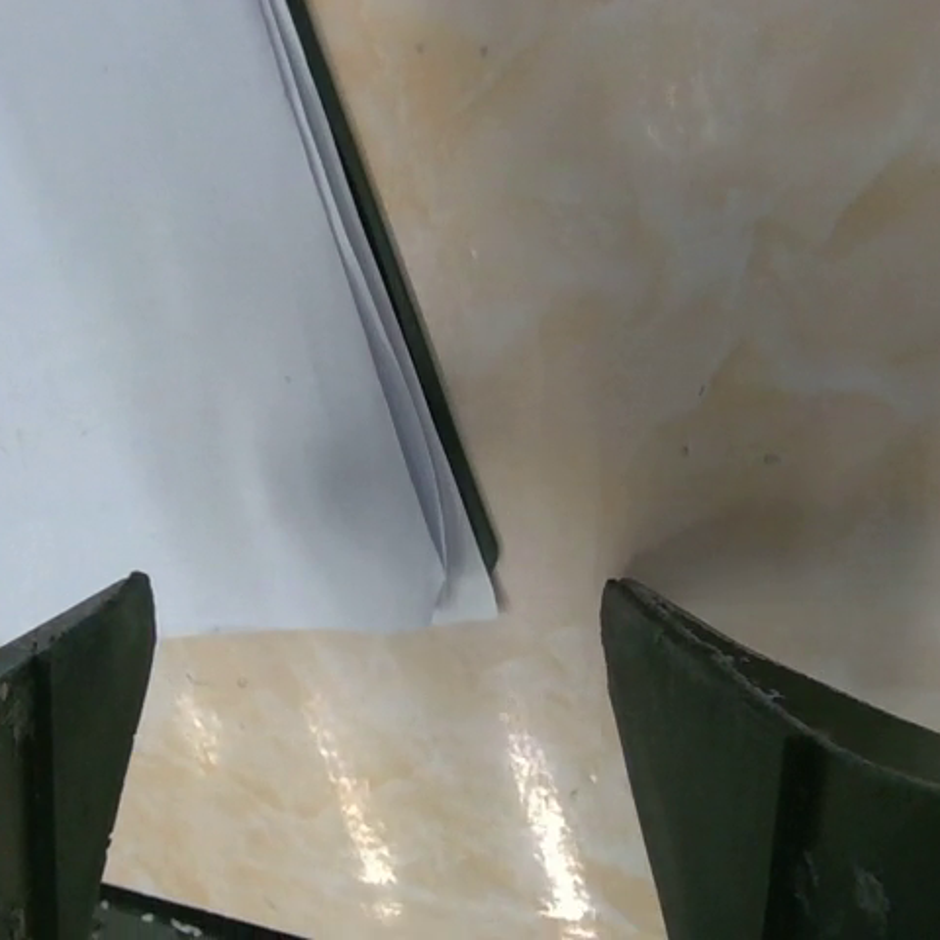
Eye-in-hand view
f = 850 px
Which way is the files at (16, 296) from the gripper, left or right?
Left
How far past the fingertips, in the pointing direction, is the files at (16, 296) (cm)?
7.0 cm
